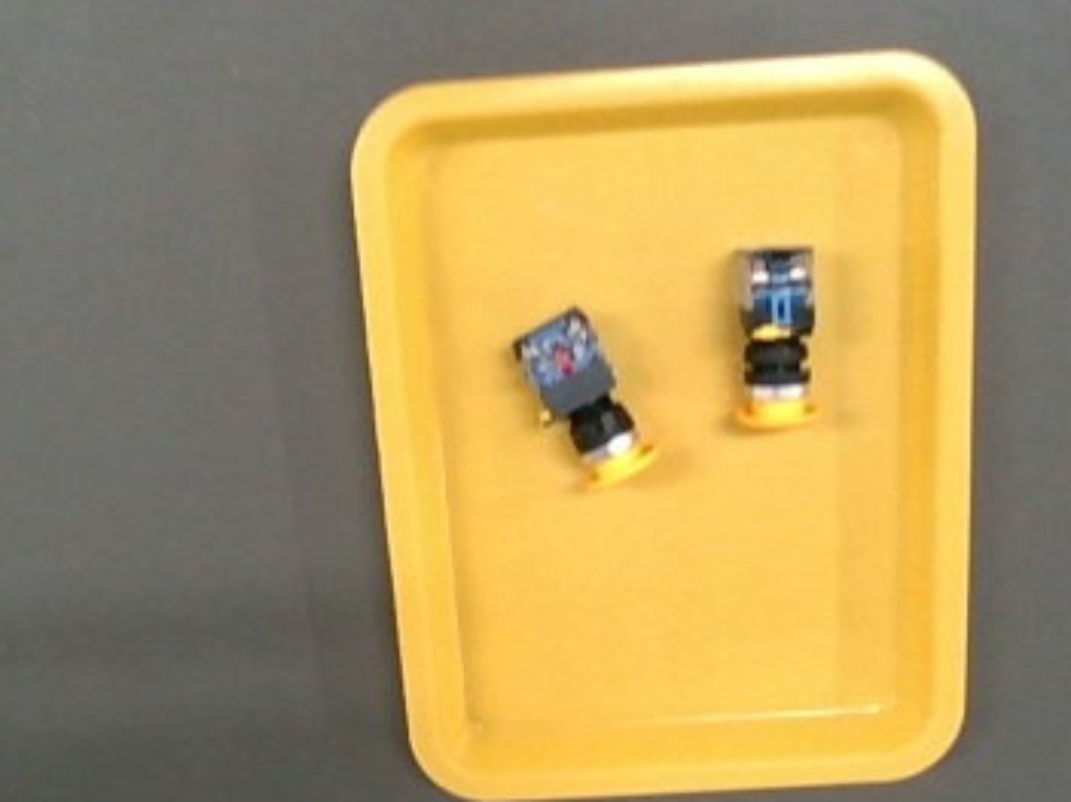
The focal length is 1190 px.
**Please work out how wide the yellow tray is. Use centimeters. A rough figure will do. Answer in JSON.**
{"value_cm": 27}

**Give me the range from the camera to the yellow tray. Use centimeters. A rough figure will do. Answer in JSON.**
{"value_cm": 58}

